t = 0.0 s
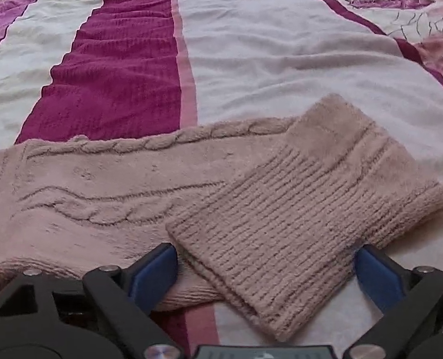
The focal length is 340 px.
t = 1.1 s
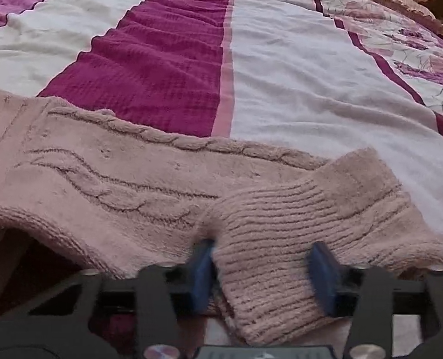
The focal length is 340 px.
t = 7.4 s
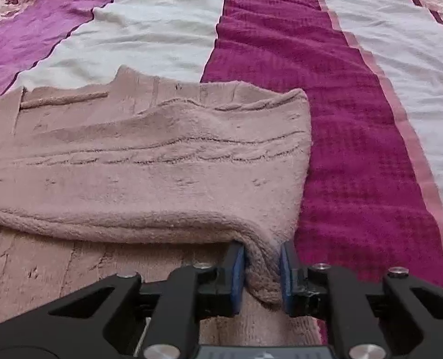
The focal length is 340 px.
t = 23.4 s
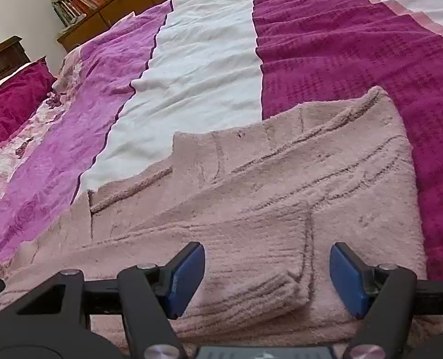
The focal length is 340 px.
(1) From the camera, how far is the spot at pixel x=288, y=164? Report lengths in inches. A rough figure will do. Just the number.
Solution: 9
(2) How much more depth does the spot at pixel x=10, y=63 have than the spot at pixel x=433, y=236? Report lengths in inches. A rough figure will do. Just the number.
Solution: 64
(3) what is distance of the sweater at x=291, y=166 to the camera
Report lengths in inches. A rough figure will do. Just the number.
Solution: 9
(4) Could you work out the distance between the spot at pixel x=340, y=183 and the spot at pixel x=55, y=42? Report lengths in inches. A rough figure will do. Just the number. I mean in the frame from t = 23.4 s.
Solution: 108
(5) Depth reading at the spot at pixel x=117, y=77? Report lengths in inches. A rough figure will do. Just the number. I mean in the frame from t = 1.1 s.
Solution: 13
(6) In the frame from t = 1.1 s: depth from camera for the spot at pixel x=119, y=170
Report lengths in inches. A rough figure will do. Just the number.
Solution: 8
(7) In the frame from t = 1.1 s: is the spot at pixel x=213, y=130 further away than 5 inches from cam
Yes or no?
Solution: yes
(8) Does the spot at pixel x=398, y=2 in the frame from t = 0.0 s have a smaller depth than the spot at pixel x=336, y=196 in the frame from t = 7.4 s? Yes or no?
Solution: no
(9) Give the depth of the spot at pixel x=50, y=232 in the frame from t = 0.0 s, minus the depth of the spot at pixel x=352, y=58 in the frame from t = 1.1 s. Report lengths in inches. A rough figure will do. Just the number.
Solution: -10
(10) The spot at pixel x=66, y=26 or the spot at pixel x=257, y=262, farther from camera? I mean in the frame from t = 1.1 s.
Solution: spot at pixel x=66, y=26
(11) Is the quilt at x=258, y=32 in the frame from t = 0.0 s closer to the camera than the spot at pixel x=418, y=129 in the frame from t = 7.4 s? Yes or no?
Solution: no
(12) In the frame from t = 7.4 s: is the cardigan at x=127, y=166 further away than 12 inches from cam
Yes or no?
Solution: no
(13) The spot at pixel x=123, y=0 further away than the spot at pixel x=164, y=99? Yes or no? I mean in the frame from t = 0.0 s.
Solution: yes
